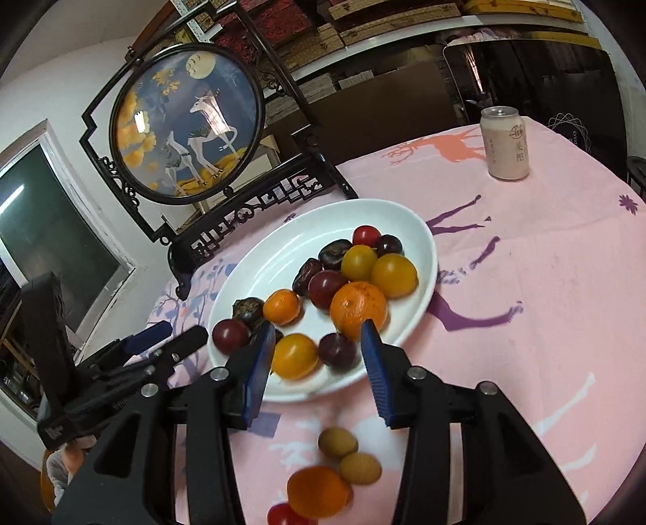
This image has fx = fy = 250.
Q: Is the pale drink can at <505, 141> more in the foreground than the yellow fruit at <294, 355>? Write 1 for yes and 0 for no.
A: 0
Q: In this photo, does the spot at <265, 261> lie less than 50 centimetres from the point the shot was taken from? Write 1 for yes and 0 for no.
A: 1
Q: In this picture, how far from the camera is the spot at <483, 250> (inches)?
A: approximately 7.7 inches
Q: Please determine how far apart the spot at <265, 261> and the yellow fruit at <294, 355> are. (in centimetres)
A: approximately 18.5 centimetres
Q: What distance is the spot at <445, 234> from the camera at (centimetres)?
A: approximately 23.6 centimetres
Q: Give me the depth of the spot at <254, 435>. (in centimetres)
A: approximately 17.4 centimetres
